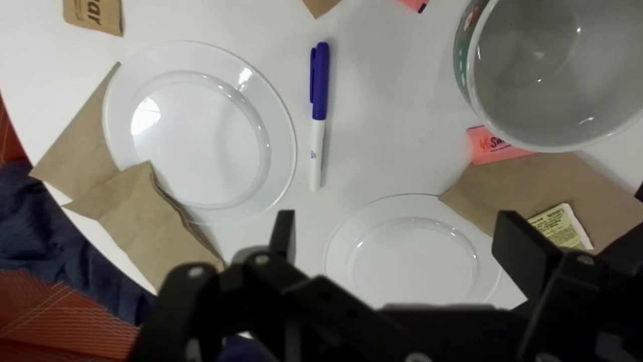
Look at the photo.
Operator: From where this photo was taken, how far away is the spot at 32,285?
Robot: 0.877 metres
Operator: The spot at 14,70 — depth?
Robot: 0.336 metres
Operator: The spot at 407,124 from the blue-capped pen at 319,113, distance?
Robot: 0.079 metres
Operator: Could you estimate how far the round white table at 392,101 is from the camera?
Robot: 0.316 metres
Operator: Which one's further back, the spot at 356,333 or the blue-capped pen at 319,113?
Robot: the blue-capped pen at 319,113
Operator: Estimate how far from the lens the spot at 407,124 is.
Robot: 0.324 metres
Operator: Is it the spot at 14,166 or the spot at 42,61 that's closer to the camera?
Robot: the spot at 42,61
